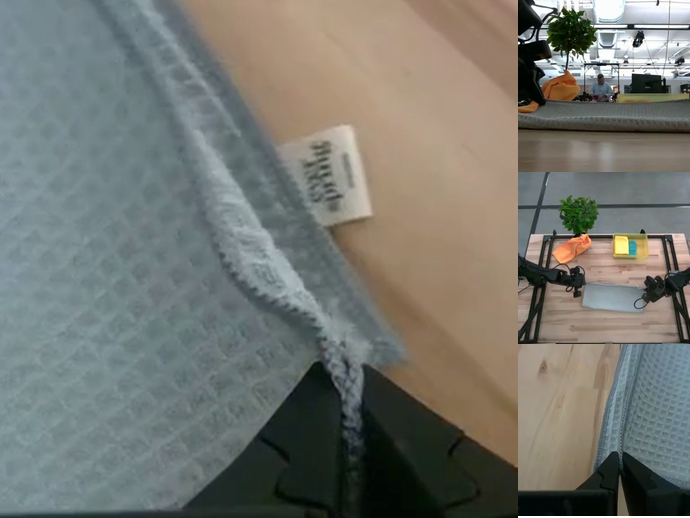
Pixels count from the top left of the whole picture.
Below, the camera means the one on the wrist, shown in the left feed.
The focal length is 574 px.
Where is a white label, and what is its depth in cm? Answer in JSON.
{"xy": [331, 174], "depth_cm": 15.2}
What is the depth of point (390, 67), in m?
0.15
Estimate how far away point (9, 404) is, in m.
0.15
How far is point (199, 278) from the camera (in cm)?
14.8
